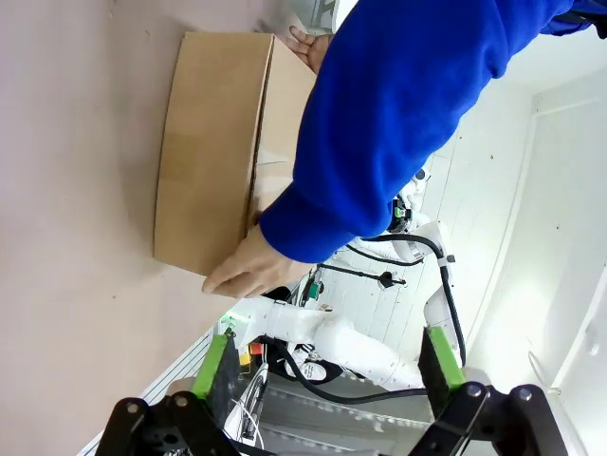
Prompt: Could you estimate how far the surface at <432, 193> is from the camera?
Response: 128.1in

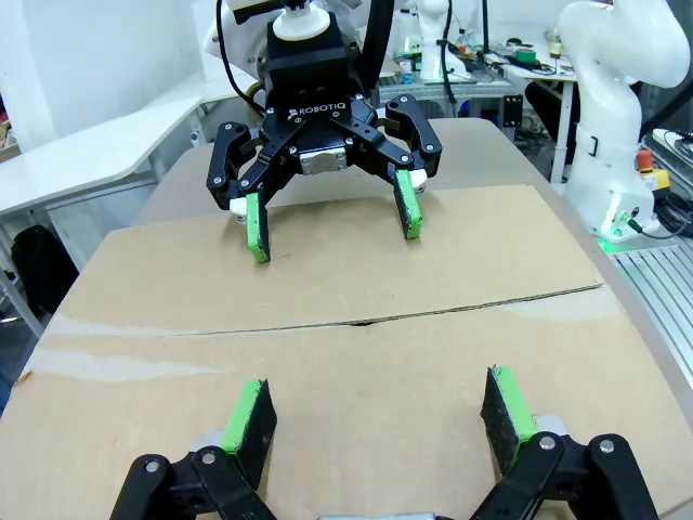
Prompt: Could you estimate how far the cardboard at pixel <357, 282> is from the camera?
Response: 8.3in

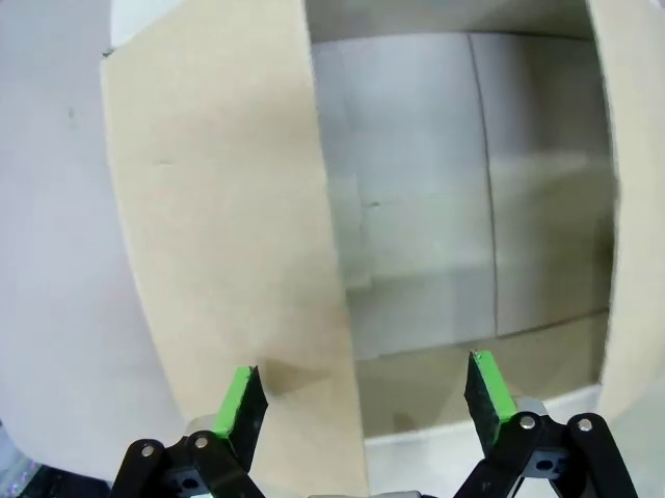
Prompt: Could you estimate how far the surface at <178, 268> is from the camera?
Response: 6.5in

